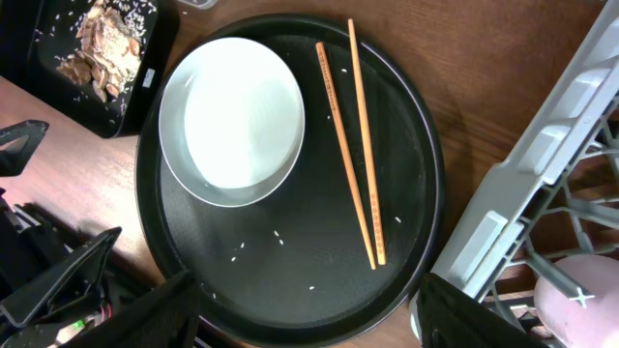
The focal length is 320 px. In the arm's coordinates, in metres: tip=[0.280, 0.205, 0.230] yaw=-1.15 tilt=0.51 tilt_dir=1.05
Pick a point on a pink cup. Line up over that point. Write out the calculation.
Pink cup: at (592, 314)
Where the gripper would land: (380, 202)
Error right in the picture ≈ 0.140 m
Error up in the picture ≈ -0.057 m
Picture right, in the arm's axes = (cos(yaw), sin(yaw)) = (cos(-1.15), sin(-1.15)) = (0.408, -0.913)
Picture up, in the arm's axes = (-sin(yaw), cos(yaw)) = (0.913, 0.408)
Move = error right × picture right + error up × picture up = 0.140 × (0.408, -0.913) + (-0.057) × (0.913, 0.408) = (0.005, -0.151) m
New position = tip + move = (0.280, 0.205) + (0.005, -0.151) = (0.285, 0.054) m
Length of the move = √(0.005² + (-0.151)²) = 0.151 m
Already lined up (within 0.02 m)? 0.151 ≥ 0.02, so no
